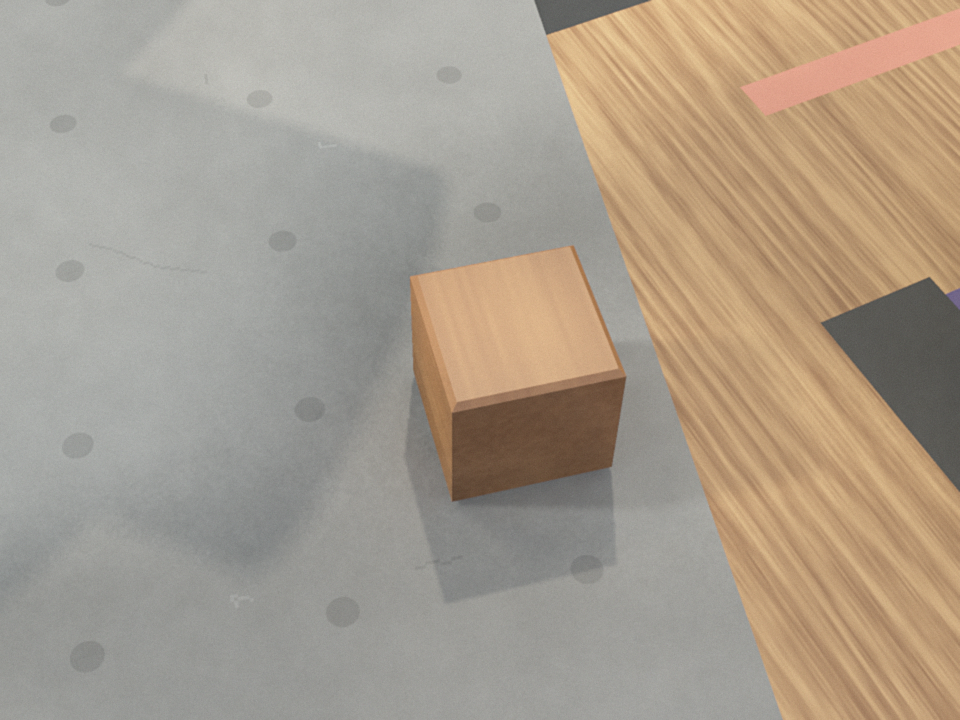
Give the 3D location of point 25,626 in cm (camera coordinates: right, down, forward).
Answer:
(-8.9, 5.2, 28.4)

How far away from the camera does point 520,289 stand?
11.48 inches

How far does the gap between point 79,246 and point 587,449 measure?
0.132 metres

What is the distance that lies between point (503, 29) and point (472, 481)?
148mm

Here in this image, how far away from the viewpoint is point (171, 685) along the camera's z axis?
0.907ft

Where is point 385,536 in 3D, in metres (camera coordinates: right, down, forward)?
(-0.019, 0.036, 0.297)

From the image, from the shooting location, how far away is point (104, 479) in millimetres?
304

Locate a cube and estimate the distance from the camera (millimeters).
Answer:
(515, 371), 279 millimeters

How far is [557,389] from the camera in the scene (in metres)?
0.278

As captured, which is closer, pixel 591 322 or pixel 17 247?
pixel 591 322

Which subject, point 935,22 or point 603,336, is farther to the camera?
point 935,22

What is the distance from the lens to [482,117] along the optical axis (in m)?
0.371

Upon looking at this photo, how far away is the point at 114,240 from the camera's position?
0.344 metres

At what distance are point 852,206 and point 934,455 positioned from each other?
73 mm

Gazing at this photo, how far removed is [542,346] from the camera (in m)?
0.283

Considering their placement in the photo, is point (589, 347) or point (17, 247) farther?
point (17, 247)

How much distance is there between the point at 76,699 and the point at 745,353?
6.28 inches

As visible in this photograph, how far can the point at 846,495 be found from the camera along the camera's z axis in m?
0.305
